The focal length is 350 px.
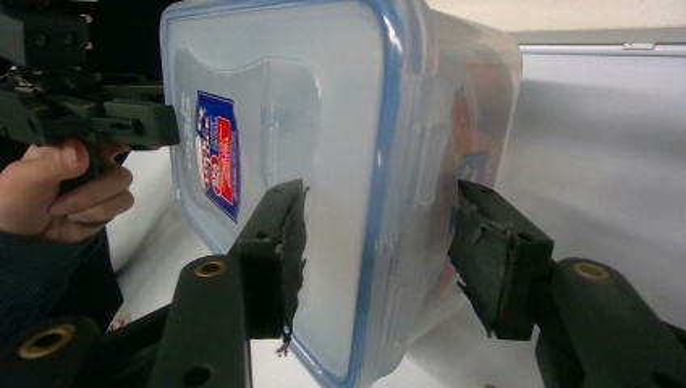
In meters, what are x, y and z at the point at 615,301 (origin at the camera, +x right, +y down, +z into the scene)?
(0.048, 0.019, 0.061)

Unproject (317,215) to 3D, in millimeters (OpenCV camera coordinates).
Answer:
(-7, 6, 100)

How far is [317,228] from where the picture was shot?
10.1 cm

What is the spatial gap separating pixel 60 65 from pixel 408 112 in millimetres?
268

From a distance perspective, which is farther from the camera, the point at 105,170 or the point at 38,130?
the point at 105,170

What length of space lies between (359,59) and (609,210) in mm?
118

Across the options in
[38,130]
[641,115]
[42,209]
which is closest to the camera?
[641,115]

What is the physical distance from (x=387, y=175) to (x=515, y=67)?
0.083m

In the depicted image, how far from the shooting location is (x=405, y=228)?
86 millimetres

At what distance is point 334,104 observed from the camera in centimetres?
8.8

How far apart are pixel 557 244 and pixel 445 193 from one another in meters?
0.076

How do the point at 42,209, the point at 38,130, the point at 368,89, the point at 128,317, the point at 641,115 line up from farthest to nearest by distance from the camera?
1. the point at 128,317
2. the point at 42,209
3. the point at 38,130
4. the point at 641,115
5. the point at 368,89

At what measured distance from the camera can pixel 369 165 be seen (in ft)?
0.265

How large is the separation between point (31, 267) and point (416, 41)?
334mm

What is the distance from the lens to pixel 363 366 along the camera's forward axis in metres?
0.092

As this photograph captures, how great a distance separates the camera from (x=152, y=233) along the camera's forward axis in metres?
0.376

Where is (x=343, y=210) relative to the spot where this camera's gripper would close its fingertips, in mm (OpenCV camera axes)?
(-8, -2, -22)

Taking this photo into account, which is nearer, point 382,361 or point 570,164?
point 382,361

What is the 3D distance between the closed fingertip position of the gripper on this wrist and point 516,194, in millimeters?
82

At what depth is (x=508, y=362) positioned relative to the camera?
0.134m

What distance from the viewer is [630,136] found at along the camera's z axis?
0.138 metres

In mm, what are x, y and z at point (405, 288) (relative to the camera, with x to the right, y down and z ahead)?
(17, 25, 94)

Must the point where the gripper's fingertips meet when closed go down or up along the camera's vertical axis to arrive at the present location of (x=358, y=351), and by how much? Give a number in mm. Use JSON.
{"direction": "down", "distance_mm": 34}

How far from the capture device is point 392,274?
88 mm

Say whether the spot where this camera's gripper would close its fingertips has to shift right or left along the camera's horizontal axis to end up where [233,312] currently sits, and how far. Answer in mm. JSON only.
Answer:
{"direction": "left", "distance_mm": 26}

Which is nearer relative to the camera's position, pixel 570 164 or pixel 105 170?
pixel 570 164

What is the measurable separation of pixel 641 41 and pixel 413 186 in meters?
0.135
